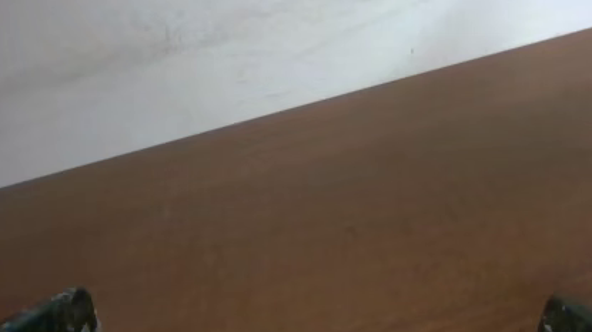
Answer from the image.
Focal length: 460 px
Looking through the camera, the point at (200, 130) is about 645 millimeters away.
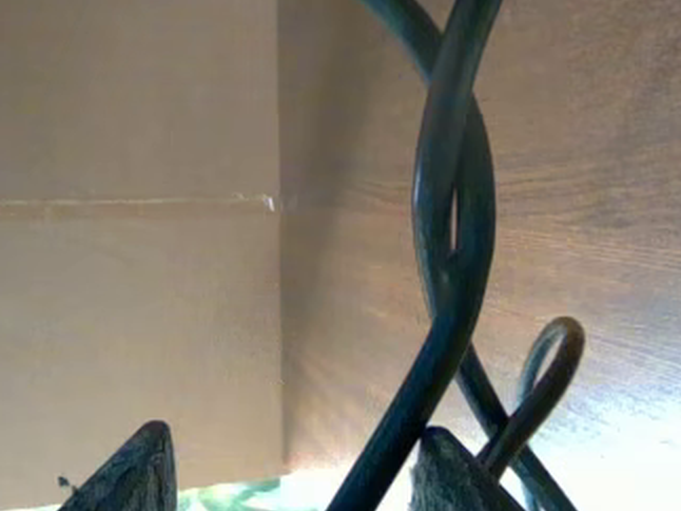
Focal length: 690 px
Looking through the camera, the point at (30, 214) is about 853 millimeters away.
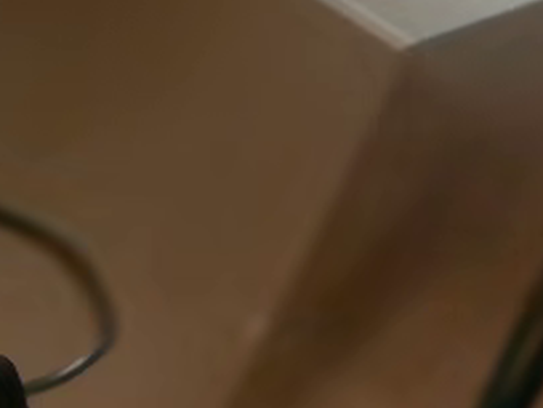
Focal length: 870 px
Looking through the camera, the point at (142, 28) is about 1068 millimeters away.
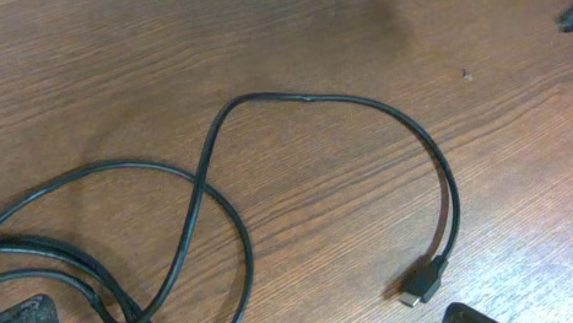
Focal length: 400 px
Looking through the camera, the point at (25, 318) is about 75 millimeters away.
